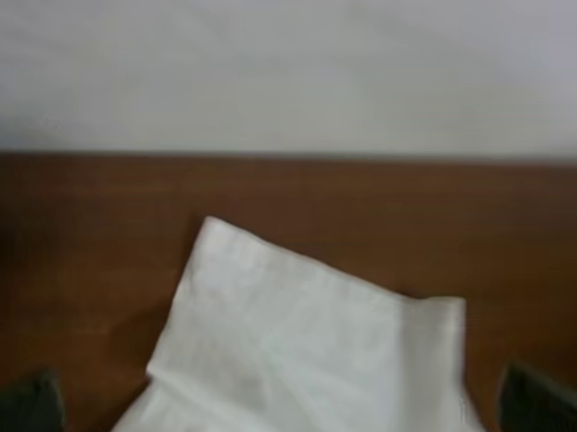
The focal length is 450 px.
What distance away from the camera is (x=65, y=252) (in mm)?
260

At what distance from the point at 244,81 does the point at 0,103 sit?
0.457ft

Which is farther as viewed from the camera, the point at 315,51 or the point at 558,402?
the point at 315,51

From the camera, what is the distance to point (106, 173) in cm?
29.1

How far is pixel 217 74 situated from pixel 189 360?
163 mm

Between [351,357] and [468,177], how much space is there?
0.18 m

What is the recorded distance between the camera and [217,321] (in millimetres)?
258

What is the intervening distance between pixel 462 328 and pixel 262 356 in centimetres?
13.4

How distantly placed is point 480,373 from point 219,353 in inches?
6.43

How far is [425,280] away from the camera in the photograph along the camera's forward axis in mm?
304

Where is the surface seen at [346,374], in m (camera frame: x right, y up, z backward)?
(0.034, -0.093, -0.261)

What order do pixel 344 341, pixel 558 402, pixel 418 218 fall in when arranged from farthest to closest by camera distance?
pixel 418 218
pixel 344 341
pixel 558 402

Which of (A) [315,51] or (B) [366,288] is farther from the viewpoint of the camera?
(B) [366,288]

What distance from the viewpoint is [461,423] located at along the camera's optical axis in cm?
26.2

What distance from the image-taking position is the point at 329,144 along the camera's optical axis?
337 millimetres

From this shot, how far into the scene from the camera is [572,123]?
14.19 inches

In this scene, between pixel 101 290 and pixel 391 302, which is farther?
pixel 391 302

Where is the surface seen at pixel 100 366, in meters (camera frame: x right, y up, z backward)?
(-0.100, -0.080, -0.234)

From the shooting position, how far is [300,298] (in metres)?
0.28

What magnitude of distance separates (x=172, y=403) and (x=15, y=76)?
0.635 feet

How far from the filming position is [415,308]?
0.29 meters

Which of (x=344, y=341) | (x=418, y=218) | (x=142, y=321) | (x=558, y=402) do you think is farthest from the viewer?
(x=418, y=218)

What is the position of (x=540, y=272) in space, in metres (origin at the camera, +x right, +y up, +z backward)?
(0.184, -0.041, -0.329)
